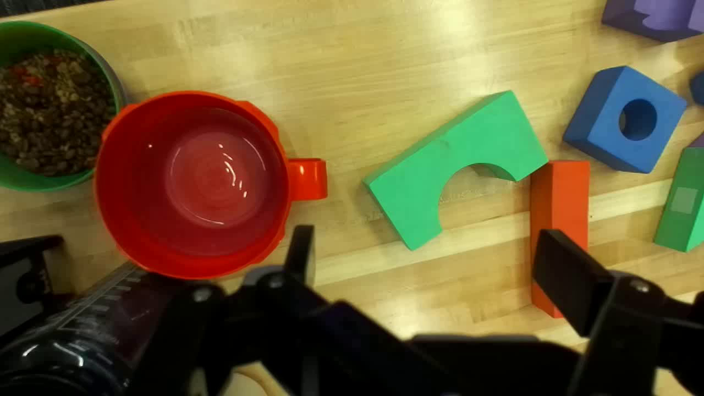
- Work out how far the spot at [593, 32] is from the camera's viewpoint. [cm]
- approximately 39 cm
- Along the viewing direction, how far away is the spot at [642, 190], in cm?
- approximately 42 cm
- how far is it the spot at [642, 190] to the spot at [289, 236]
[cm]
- approximately 37 cm
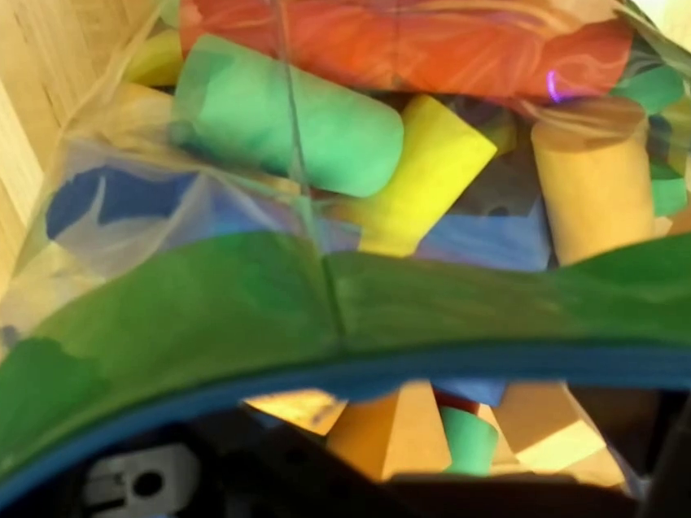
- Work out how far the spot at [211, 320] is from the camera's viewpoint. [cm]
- approximately 9 cm
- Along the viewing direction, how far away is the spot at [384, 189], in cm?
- approximately 22 cm
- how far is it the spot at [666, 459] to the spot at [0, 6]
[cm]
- approximately 35 cm
